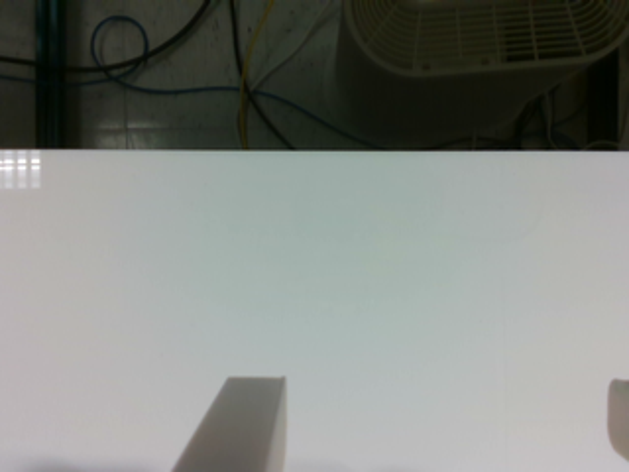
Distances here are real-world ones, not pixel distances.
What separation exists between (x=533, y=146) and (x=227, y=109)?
65.3 centimetres

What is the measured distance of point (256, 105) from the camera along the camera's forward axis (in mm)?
1281

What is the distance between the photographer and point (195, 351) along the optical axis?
12.36 inches

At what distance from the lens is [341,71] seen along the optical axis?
1.006 metres

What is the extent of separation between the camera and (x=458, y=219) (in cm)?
31.4

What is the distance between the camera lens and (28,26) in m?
1.269

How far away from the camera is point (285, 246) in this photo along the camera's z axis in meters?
0.314

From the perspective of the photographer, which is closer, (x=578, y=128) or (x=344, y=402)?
(x=344, y=402)

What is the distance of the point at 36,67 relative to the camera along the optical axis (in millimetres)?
1270

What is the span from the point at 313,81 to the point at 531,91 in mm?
493

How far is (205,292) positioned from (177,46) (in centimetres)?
109.5

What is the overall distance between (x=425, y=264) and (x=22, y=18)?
49.43 inches

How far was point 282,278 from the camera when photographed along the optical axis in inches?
12.35

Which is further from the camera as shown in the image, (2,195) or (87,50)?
(87,50)

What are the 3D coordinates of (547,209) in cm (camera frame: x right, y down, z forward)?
(12.0, -1.3, 31.4)

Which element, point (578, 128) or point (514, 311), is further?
point (578, 128)

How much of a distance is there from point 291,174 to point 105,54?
3.703 feet

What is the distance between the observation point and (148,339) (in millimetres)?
314

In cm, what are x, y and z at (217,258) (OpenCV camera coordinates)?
(-5.1, 1.3, 31.4)

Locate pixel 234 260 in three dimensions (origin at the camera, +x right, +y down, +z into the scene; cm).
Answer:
(-4.2, 1.4, 31.4)

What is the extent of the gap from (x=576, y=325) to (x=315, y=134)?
1015 millimetres
